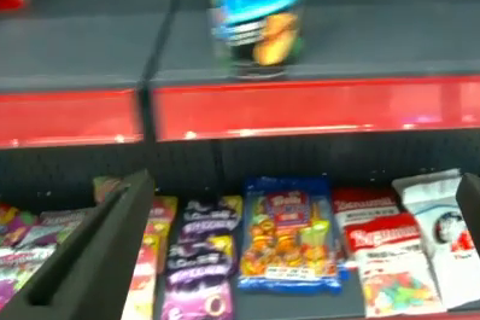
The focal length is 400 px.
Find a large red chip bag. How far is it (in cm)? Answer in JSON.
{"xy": [384, 239], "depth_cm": 65.7}
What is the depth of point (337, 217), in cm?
72.9
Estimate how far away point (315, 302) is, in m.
0.622
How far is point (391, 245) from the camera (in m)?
0.650
